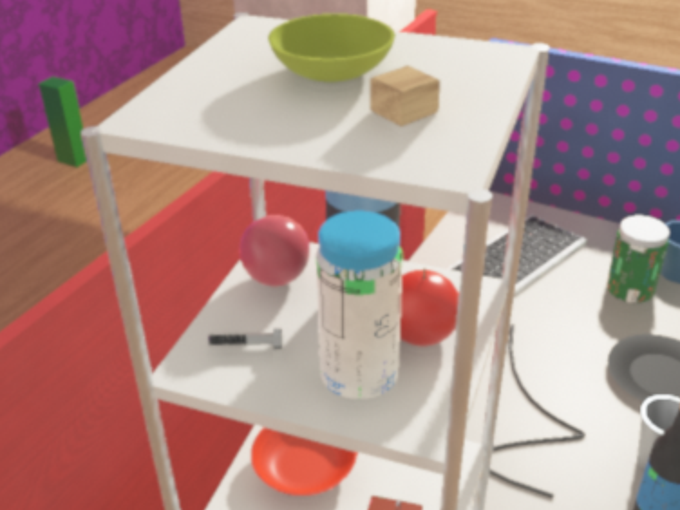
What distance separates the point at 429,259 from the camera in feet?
5.111

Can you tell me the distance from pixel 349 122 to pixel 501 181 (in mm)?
1343

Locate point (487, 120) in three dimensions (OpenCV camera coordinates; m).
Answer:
(0.094, -0.086, 0.520)

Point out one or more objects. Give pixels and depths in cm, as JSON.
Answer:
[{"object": "bowl", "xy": [331, 42], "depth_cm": 60.8}, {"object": "block", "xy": [404, 94], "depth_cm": 50.0}]

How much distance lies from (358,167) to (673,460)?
69.4 centimetres

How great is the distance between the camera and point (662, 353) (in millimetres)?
1329

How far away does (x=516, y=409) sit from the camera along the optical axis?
1.240 metres

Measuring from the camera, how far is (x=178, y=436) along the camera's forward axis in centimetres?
117.7

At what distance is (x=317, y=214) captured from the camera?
138.4 cm

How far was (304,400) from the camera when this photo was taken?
62.9 cm

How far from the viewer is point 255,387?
64.1 cm

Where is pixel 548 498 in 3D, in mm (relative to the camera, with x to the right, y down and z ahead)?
(283, 330, 1108)

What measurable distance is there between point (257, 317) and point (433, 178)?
0.970ft

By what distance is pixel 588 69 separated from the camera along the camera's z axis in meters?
1.585
